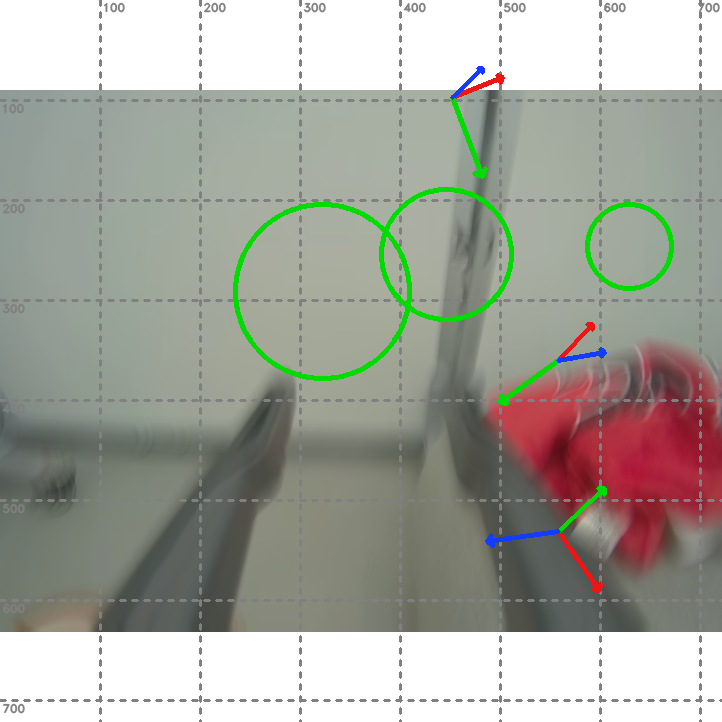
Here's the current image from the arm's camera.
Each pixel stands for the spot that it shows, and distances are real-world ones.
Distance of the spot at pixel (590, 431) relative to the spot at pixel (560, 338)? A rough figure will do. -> Around 474 mm.
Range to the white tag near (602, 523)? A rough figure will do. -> The camera is 246 mm from the white tag near (602, 523).
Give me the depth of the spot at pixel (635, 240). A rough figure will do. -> Around 604 mm.
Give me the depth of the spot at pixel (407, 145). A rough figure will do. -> Its depth is about 551 mm.
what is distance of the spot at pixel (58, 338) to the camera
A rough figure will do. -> The spot at pixel (58, 338) sits about 698 mm away.
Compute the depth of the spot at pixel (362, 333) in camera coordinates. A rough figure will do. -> It's 688 mm away.
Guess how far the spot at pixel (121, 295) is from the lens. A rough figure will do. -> Approximately 658 mm.
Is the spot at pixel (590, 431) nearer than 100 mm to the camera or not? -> No.
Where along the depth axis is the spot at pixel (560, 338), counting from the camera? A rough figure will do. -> Approximately 685 mm.
